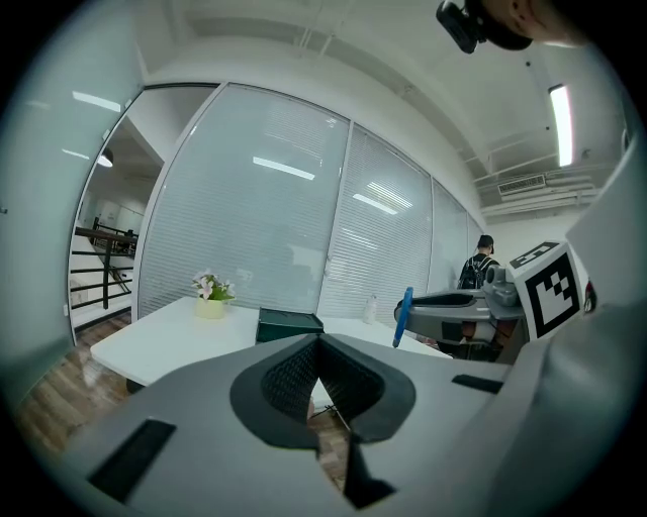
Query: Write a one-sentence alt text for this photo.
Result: A fisheye view over a gripper shows a white table with potted flowers in front of glass partitions with blinds.
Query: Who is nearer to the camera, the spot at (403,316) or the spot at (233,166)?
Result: spot at (403,316)
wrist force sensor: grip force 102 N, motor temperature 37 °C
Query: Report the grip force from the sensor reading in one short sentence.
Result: The grip force is 102 N.
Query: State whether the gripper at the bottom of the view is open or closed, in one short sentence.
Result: The gripper looks closed or nearly so, with its dark jaws meeting at the tips.
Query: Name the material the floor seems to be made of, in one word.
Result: Wood
